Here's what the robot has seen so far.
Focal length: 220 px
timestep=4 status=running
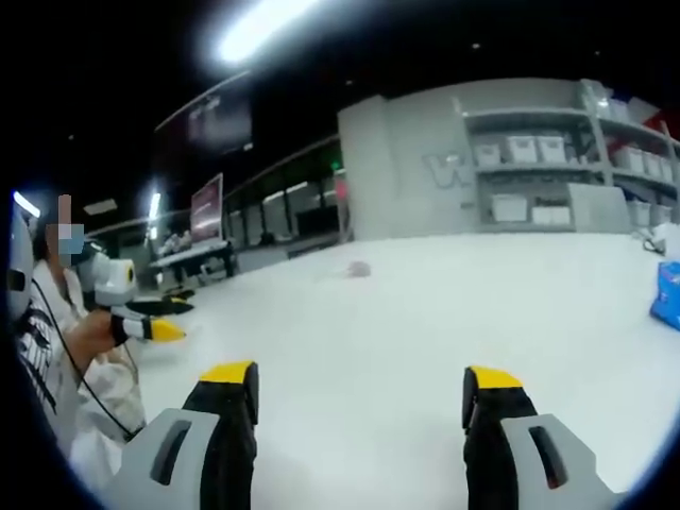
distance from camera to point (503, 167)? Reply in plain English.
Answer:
162.8 cm from the camera.
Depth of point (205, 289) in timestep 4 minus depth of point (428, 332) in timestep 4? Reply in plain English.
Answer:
It's 38.1 cm deeper.
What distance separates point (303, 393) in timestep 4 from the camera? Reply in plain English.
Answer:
The depth is 16.3 cm.
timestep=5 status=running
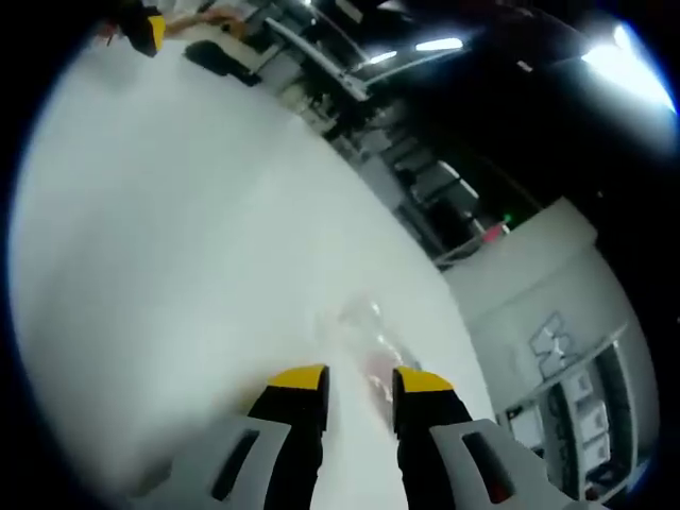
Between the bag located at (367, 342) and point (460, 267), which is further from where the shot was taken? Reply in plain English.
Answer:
My answer is point (460, 267).
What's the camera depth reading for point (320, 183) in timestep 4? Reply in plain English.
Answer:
Close to 353.0 cm.
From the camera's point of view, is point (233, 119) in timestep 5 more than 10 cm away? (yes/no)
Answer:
Yes.
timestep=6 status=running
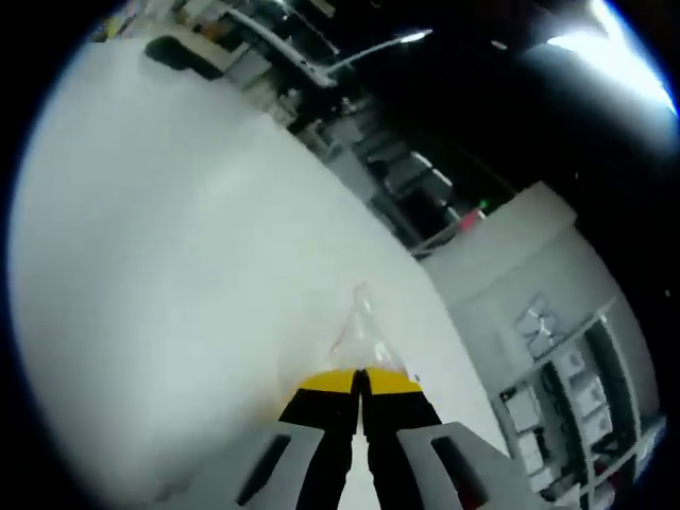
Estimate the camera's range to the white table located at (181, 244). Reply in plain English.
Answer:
Depth: 9.5 cm.
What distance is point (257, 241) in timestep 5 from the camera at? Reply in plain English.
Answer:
About 14.2 cm from the camera.
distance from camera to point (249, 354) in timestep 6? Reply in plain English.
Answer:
9.9 cm or so.
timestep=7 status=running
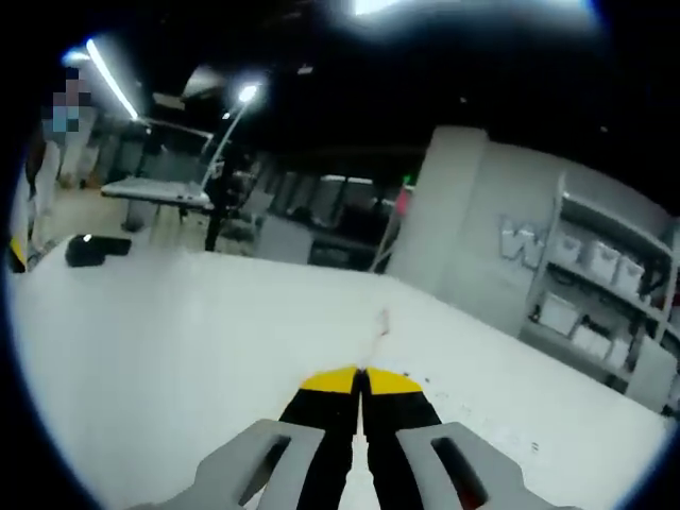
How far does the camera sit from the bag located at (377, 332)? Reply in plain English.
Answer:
40.8 cm or so.
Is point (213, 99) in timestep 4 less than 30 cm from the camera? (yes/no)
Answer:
No.
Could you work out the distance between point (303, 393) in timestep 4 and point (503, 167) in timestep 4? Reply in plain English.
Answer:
It comes to 228.5 cm.
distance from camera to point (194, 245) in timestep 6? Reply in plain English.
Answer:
Approximately 10.4 cm.
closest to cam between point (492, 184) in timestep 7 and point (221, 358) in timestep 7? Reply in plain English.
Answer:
That would be point (221, 358) in timestep 7.
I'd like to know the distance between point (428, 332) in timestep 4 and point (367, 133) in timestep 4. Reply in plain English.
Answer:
I get 307.7 cm.
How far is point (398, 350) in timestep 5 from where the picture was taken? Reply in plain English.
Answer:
It's 23.0 cm away.
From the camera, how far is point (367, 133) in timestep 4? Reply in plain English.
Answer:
The camera is 269.0 cm from point (367, 133) in timestep 4.
